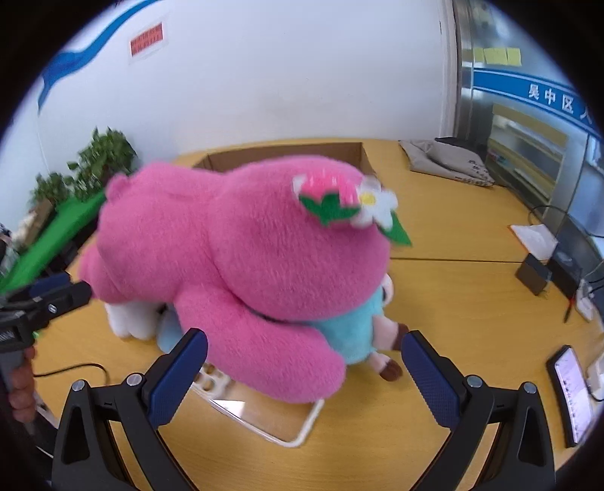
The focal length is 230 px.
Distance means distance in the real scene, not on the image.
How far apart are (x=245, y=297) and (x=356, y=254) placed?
7.6 centimetres

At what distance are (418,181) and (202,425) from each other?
0.693 metres

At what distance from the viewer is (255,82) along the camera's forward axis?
76.7cm

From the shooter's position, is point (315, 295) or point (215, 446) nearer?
point (315, 295)

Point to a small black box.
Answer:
(534, 274)

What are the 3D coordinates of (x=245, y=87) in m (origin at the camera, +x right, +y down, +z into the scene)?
(-0.251, -0.751, 0.781)

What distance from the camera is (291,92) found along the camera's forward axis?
2.610ft

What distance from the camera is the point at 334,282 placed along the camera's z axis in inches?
5.24

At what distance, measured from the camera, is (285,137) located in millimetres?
947

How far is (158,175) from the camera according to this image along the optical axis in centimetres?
16.3

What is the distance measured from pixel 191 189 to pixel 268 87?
0.920 metres

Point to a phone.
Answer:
(570, 393)

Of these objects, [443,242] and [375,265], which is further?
[443,242]

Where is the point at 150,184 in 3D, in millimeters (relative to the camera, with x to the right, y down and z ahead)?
(-130, -65, 159)

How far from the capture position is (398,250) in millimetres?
363

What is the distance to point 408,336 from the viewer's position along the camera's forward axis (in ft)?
0.332

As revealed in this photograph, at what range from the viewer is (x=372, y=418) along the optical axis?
191 mm

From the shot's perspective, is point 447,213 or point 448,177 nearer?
point 447,213

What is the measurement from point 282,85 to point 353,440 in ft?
3.609
